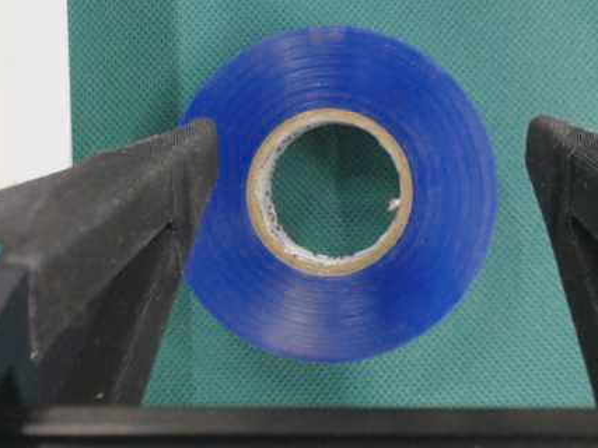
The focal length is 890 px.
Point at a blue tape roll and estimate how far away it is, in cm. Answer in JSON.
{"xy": [297, 314], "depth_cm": 19.5}
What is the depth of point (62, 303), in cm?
8.4
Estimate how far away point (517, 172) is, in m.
0.212
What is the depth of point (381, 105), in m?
0.198
